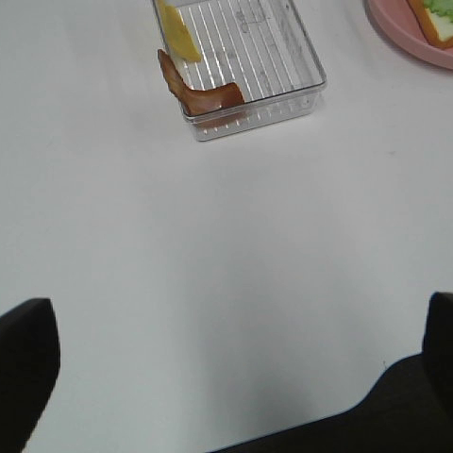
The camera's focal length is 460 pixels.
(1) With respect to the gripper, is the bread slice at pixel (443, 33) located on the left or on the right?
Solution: right
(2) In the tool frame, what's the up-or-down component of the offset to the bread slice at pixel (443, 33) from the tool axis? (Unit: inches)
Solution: 3 in up
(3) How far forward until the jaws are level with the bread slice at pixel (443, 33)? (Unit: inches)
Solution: roughly 15 in
